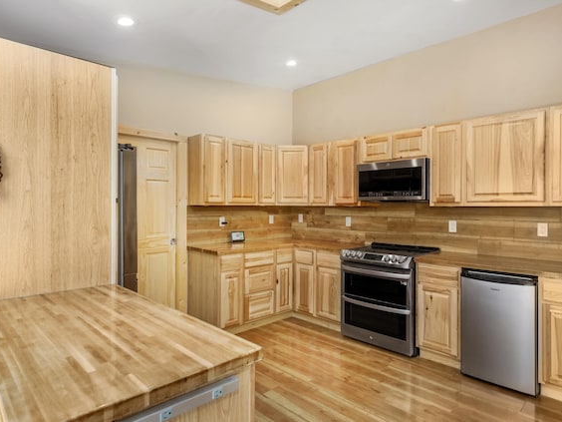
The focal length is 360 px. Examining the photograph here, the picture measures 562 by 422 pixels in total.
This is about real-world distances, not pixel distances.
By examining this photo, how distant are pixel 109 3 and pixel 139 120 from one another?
1.31 m

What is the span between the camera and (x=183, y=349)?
51.5 inches

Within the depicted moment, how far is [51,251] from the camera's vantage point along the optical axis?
2115 millimetres

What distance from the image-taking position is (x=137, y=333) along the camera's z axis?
1.45m

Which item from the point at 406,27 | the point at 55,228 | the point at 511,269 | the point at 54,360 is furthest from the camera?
the point at 406,27

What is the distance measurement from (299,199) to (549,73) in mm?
2739

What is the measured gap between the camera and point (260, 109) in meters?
5.00

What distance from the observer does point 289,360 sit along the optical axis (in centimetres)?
329

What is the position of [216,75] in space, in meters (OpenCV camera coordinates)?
(-0.79, -1.67, 4.47)

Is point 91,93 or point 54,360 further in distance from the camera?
point 91,93

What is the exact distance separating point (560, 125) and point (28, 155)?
3.62 metres

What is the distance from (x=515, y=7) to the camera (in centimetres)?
299

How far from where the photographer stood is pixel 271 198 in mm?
4606

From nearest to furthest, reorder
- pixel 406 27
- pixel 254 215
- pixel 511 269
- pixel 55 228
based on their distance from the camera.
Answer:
pixel 55 228, pixel 511 269, pixel 406 27, pixel 254 215

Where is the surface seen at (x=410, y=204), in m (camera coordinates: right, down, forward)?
(1.42, -0.08, 3.97)

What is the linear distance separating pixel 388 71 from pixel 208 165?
2.31 meters

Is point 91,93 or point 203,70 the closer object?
point 91,93

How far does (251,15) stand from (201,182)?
1.78m

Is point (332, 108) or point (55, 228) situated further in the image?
point (332, 108)

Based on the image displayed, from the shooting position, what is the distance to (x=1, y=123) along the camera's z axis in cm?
194

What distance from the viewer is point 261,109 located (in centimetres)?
501

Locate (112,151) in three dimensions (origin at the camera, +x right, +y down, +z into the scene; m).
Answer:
(-1.09, -0.39, 2.35)

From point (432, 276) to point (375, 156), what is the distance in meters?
1.40
